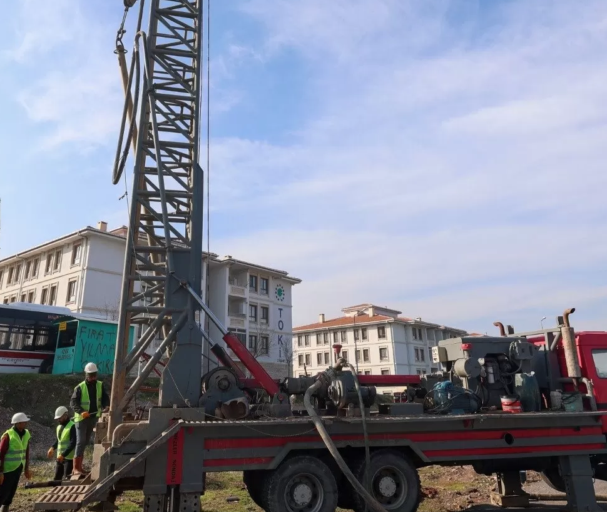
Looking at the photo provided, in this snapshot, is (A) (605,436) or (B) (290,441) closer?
(B) (290,441)

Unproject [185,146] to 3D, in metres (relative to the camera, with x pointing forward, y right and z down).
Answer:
(11.43, -2.41, -2.24)

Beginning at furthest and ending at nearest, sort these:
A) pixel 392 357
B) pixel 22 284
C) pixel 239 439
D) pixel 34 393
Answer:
pixel 392 357
pixel 22 284
pixel 34 393
pixel 239 439

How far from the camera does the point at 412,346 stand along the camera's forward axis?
6435 centimetres

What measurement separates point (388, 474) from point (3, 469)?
5.51 meters

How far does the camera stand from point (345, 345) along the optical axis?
67.2 meters

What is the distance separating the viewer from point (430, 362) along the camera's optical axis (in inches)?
2577

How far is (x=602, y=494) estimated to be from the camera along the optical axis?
13.3 metres

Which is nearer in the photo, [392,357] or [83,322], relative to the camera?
[83,322]

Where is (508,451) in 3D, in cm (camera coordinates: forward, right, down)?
(948, 321, 303)

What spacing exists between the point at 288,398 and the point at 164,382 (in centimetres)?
211

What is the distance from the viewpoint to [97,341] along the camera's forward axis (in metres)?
25.6

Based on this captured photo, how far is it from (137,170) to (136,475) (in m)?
5.59

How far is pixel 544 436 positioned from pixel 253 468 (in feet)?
16.1

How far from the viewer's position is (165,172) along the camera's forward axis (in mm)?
11046

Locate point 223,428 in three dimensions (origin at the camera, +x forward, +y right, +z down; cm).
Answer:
(804, -110, 232)

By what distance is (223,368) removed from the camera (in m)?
9.98

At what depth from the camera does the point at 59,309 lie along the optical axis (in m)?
26.2

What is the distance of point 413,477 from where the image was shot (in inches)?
355

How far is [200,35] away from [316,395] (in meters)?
7.86

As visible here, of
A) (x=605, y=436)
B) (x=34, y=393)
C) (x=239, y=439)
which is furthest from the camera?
(x=34, y=393)

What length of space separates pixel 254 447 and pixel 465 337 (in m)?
4.86

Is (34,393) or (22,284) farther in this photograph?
(22,284)
